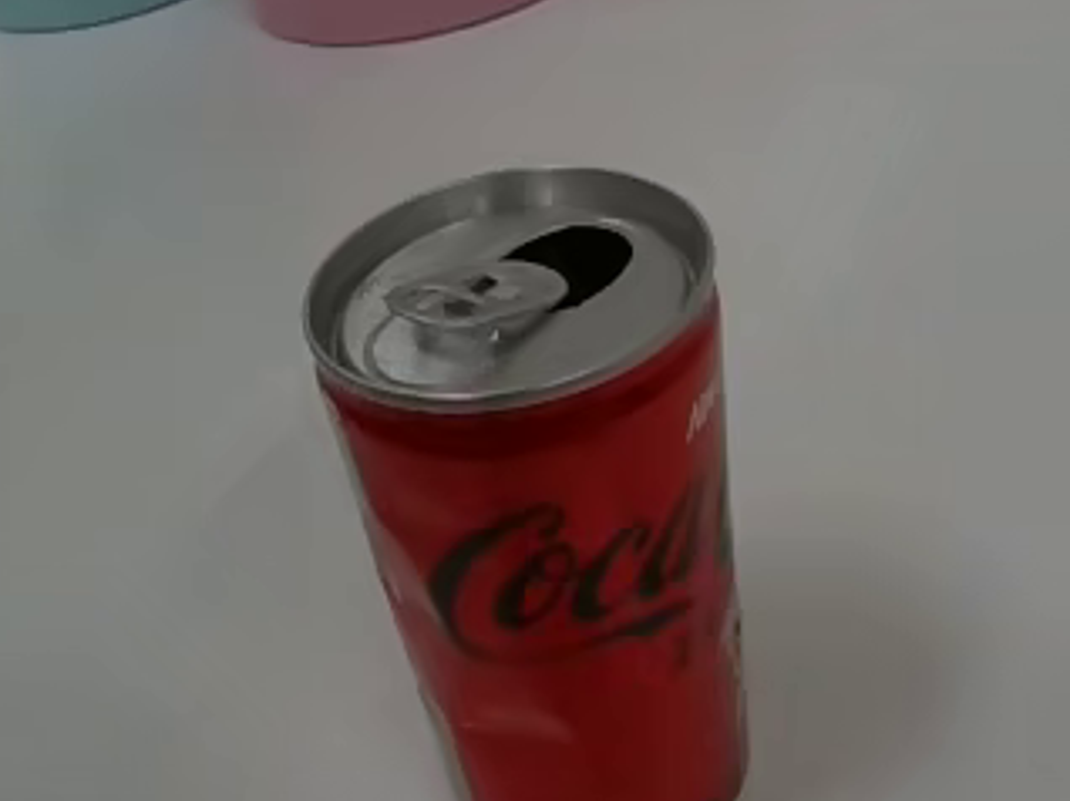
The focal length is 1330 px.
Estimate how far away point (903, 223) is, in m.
0.343
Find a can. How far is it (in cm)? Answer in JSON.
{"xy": [529, 429], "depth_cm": 15.3}
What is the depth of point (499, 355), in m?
0.160
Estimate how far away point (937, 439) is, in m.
0.281
